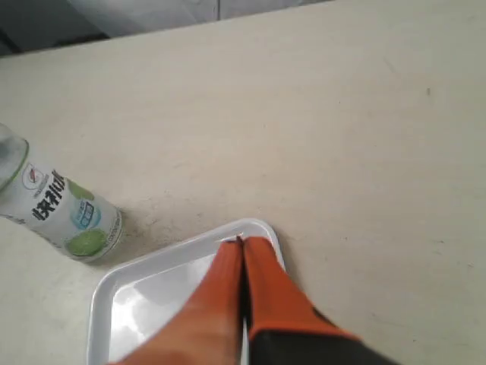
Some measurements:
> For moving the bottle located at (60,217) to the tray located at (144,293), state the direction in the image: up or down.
Down
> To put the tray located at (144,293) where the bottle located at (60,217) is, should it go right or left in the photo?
Left
